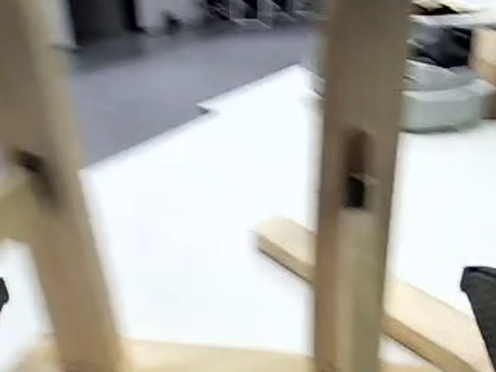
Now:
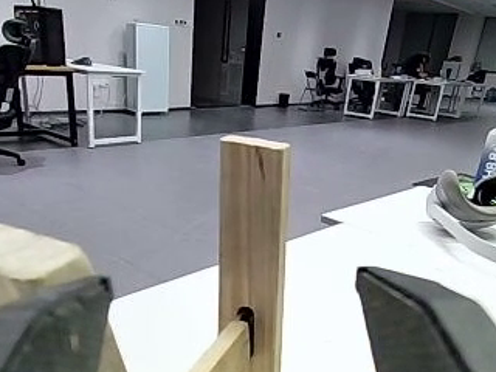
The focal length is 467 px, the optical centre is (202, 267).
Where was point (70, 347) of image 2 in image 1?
on the gripper
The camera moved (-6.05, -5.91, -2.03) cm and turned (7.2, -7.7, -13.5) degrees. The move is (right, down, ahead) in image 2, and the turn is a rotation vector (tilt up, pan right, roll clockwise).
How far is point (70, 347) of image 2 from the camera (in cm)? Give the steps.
Match in image 1: it moves with the camera, so can't triangulate
Depth by eye ≈ 8.0 cm
